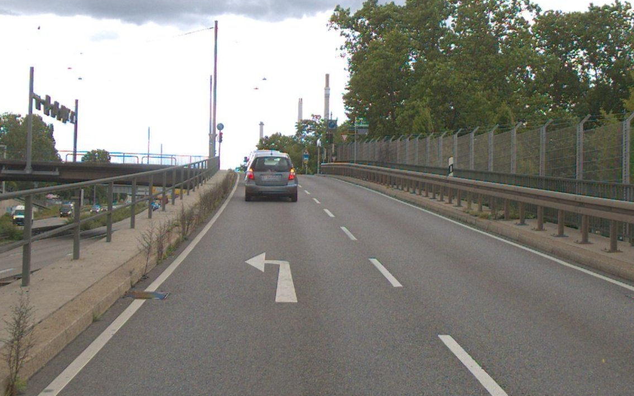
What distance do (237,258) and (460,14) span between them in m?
57.7

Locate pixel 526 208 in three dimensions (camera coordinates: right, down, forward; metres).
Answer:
(5.12, 0.23, 21.95)

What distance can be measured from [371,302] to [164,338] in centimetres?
288

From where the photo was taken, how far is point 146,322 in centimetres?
880

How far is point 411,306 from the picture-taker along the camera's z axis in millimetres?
9890

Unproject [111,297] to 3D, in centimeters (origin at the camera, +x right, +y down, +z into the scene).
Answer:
(-213, 99, 936)

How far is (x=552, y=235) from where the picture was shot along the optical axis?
17.3m

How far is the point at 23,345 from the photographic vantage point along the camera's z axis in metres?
6.02

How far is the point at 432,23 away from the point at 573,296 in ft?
174

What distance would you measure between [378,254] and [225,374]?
8366mm

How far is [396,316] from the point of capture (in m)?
9.25

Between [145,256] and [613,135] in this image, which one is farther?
[613,135]

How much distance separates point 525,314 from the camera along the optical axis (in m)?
9.43

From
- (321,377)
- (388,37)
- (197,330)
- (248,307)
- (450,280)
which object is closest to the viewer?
(321,377)

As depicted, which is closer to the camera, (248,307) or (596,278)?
(248,307)

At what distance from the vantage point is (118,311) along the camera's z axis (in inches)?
368

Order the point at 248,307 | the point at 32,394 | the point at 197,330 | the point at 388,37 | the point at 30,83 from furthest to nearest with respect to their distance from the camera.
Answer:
1. the point at 30,83
2. the point at 388,37
3. the point at 248,307
4. the point at 197,330
5. the point at 32,394

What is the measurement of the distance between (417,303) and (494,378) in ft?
11.4

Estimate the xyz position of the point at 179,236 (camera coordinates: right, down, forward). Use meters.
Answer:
(-2.48, 0.67, 16.22)

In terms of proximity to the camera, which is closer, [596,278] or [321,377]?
[321,377]

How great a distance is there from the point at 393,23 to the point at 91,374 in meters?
58.3

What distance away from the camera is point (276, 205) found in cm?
2794

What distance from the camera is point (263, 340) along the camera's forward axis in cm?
803
